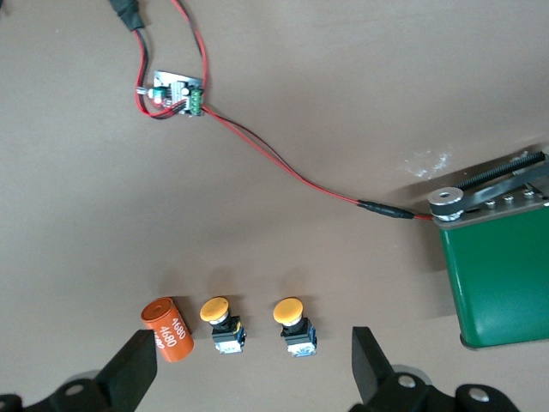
The physical width of the yellow-capped button at (288, 311) comes out to 37 millimeters.
Relative to the camera, the orange cylinder at (160, 317) sits at a depth of 433 millimeters.
The yellow-capped button at (288, 311) sits 415 millimeters from the camera.
The orange cylinder at (160, 317) lies at a distance from the yellow-capped button at (288, 311) of about 168 millimeters.
